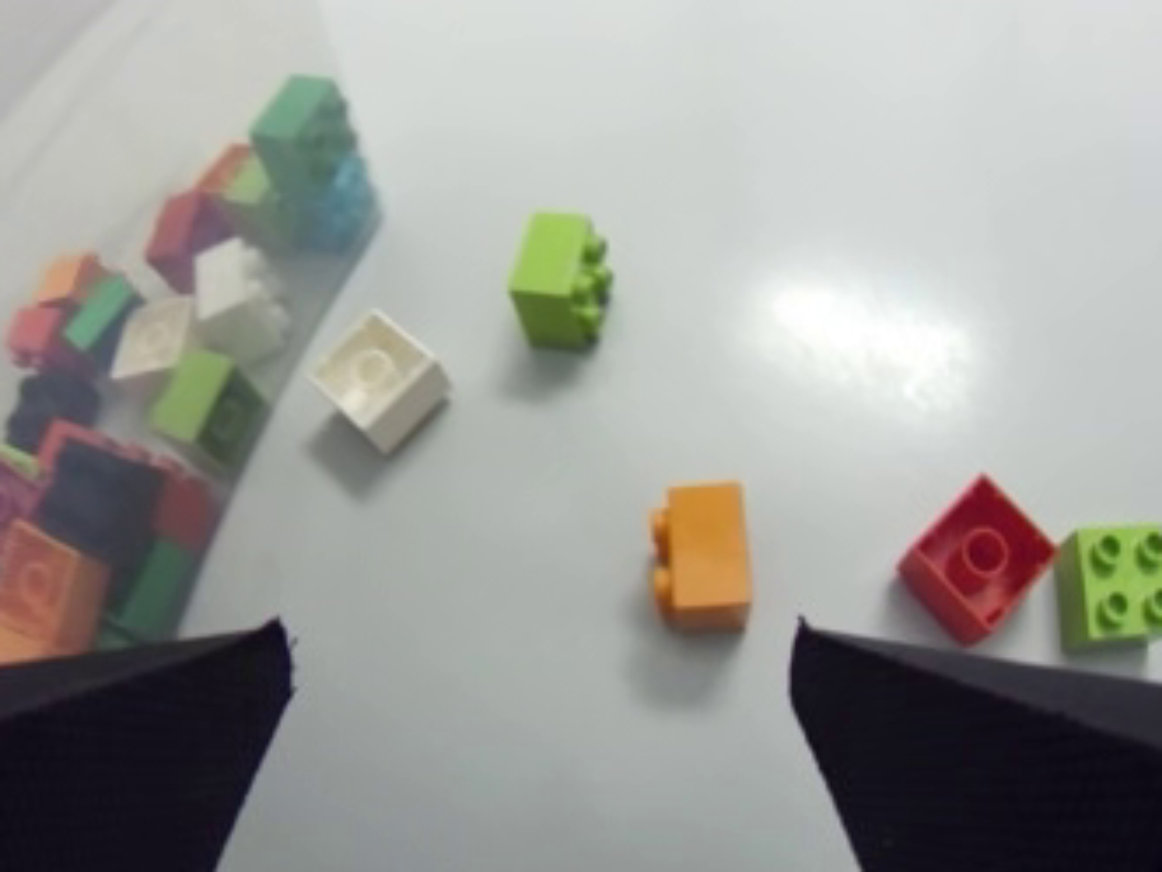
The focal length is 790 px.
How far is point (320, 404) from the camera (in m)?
0.268
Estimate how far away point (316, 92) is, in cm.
23.4
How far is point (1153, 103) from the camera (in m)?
0.256
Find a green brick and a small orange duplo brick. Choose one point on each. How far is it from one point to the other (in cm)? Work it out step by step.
Green brick: at (1111, 569), depth ~ 17.3 cm
Small orange duplo brick: at (698, 530), depth ~ 19.1 cm
Gap in the image plane ~ 11.7 cm
Depth gap = 19.1 - 17.3 = 1.8 cm
Total distance = sqrt(gap in the image plane**2 + depth gap**2) = sqrt(11.7**2 + 1.8**2) = 11.8 cm
